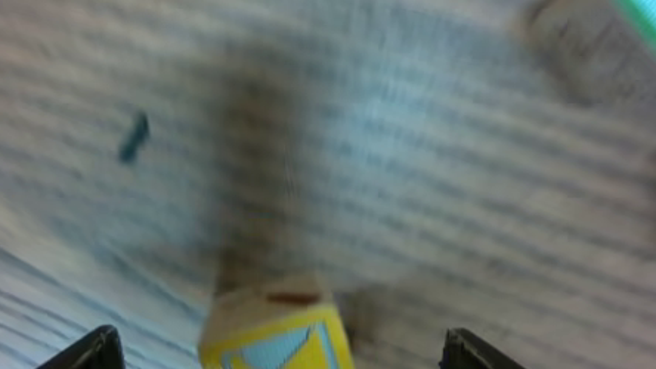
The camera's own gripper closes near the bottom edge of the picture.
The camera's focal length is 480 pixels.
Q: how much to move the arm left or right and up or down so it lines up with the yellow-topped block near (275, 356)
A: Left by 0.001 meters; down by 0.002 meters
